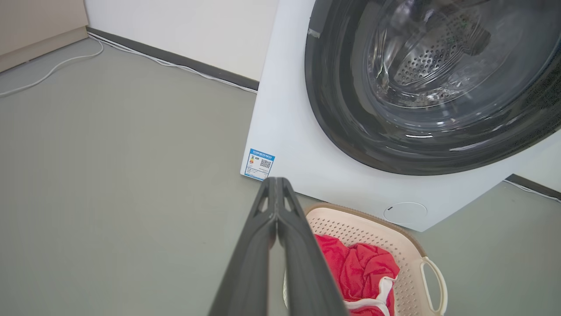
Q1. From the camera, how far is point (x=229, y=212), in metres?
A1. About 0.571 metres.

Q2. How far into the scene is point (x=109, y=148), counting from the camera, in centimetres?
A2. About 59.1 centimetres.

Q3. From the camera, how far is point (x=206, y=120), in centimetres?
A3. About 78.4 centimetres.

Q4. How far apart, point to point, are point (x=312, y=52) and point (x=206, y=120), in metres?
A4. About 0.538 metres.

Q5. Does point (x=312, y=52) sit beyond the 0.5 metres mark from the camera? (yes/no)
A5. No.

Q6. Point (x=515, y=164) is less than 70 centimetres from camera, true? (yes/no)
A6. Yes.

